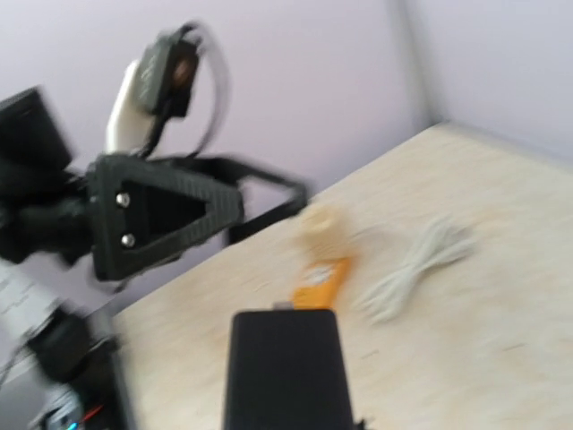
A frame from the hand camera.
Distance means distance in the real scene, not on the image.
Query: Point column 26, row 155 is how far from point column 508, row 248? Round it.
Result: 55 cm.
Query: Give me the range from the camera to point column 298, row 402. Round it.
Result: 8 cm.
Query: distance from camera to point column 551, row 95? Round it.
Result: 64 cm.
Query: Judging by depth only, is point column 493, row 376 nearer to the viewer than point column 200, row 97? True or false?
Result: True.
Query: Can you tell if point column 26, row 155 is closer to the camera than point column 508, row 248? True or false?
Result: True.
